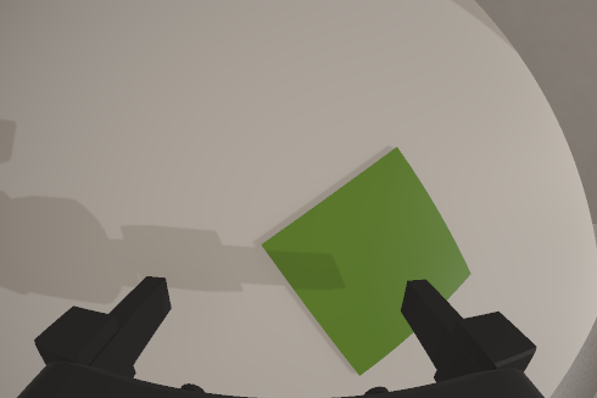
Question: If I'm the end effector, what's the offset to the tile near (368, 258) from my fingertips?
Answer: right by 0.043 metres, up by 0.008 metres, forward by 0.025 metres

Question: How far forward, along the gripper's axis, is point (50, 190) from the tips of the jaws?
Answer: 0.024 metres

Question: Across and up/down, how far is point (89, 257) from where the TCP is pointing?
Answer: left by 0.114 metres, up by 0.008 metres

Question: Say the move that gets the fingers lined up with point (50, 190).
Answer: left by 0.152 metres, up by 0.047 metres

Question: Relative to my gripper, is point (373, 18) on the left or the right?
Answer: right

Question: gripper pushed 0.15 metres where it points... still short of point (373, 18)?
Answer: nope

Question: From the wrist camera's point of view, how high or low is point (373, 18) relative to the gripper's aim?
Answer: up by 0.166 metres

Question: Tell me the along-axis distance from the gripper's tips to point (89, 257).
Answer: 0.014 metres

